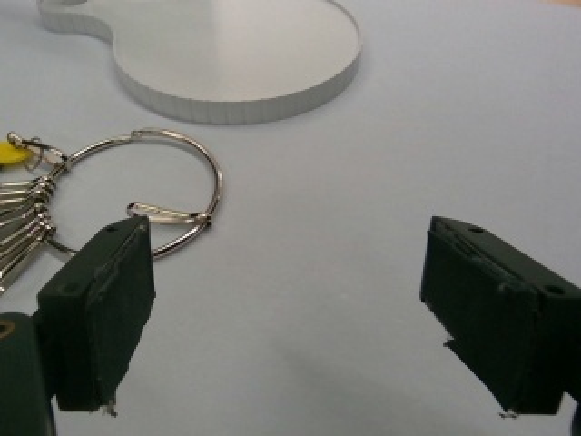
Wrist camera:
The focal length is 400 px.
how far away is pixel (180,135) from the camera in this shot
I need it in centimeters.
I'd estimate 21.1 centimeters.

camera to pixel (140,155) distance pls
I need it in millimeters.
Maybe 206 millimeters.

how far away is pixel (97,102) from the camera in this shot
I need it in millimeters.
Maybe 234 millimeters.

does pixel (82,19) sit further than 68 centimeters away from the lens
No

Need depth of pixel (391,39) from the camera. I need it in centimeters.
29.5 centimeters or so.

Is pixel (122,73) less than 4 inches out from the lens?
No

